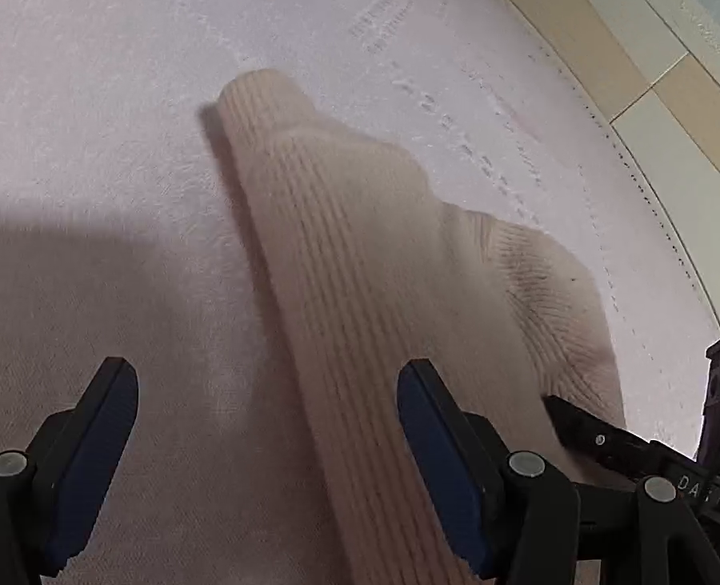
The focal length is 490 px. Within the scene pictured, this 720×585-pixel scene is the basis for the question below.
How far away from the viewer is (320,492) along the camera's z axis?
17.9 centimetres

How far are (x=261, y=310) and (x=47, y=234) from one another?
0.09 m

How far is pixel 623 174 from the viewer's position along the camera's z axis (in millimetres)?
1102

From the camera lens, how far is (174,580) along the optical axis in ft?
0.42

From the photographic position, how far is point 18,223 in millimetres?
143

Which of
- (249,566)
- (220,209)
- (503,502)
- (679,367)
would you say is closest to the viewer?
(503,502)

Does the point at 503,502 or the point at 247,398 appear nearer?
the point at 503,502

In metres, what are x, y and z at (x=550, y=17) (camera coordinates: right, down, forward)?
(0.710, -0.913, 1.429)

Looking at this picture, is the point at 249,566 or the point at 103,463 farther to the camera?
the point at 249,566

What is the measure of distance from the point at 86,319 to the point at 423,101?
40.8cm

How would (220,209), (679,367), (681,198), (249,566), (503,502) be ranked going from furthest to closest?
(681,198)
(679,367)
(220,209)
(249,566)
(503,502)

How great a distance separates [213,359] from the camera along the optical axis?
0.17 m

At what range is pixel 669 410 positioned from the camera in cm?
53.0

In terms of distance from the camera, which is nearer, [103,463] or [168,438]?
[103,463]

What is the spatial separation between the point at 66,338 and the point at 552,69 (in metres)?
1.44

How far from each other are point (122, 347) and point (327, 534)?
10.3cm

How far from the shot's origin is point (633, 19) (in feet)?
3.94

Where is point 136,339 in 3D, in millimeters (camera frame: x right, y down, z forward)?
(-76, 18, 157)

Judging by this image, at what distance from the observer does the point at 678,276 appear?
969 mm

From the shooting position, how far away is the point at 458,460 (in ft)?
0.28

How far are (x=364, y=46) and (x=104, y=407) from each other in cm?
45.2

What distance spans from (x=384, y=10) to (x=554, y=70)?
36.58 inches

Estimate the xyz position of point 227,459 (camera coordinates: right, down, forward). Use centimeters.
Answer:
(-4.4, 5.9, 16.1)
